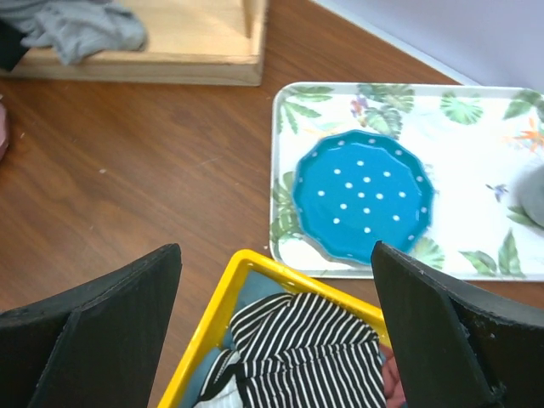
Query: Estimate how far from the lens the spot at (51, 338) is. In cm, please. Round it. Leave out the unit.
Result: 7
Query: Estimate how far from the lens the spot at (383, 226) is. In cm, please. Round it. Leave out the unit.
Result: 46
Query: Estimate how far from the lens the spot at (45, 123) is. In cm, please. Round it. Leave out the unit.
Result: 53
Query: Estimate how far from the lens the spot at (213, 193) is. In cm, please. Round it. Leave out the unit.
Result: 50
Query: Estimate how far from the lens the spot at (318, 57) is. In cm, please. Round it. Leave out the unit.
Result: 57
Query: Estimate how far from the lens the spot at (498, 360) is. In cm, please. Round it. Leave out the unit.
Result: 6
